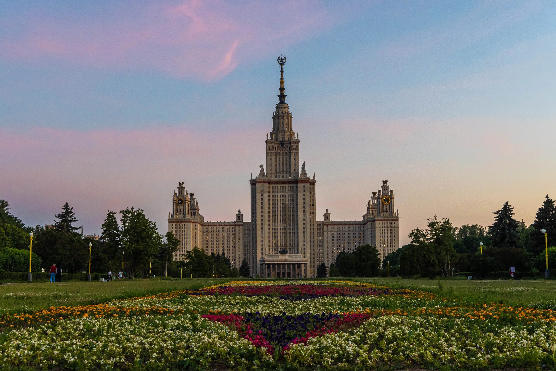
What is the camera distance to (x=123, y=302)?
1753cm

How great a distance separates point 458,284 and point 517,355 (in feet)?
83.7

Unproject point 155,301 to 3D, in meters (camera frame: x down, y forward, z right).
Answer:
(4.15, 18.14, -4.38)

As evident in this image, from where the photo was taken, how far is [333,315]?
12861 mm

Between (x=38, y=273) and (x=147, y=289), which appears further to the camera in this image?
(x=38, y=273)

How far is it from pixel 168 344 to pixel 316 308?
23.1ft

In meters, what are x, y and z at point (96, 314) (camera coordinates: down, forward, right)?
(3.44, 13.54, -4.86)

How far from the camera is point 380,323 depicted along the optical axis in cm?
1172

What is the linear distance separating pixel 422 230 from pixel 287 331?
5110cm

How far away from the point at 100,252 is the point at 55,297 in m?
59.4

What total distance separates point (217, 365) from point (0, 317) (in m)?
6.95

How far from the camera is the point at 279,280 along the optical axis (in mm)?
51171

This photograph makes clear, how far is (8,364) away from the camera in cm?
842

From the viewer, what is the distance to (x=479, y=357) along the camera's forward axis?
8.73 metres

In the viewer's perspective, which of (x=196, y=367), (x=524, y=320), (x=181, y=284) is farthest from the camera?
(x=181, y=284)

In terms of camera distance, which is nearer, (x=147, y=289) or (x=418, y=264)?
(x=147, y=289)

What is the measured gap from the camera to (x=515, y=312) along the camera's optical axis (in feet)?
44.0

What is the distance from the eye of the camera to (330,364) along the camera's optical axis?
860 cm

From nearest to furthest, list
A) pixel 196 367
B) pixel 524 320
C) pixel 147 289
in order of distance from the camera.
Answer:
pixel 196 367, pixel 524 320, pixel 147 289

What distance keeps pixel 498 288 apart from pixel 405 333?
1694 cm

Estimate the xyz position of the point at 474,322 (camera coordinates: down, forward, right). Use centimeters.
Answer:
(322, 1193, 462)

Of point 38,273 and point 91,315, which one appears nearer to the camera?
point 91,315

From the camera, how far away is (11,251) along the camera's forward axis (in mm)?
61256
